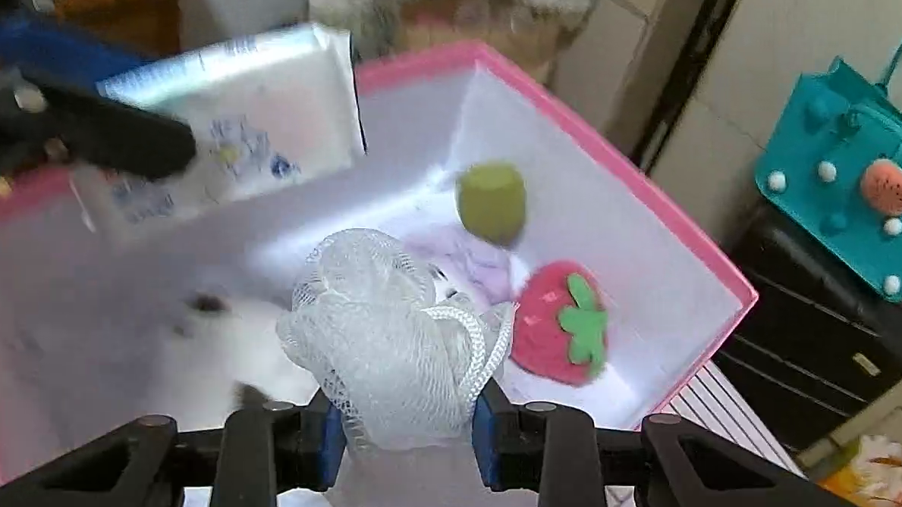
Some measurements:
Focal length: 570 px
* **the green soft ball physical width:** 3.9 cm
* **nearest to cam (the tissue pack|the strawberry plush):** The tissue pack
